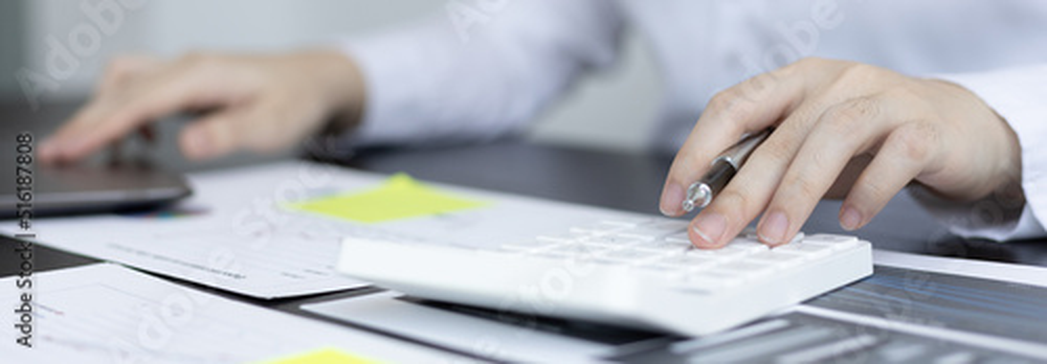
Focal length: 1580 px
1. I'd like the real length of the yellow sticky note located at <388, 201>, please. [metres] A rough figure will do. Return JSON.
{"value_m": 0.08}
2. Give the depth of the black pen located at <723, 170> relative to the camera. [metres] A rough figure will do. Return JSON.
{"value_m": 0.54}
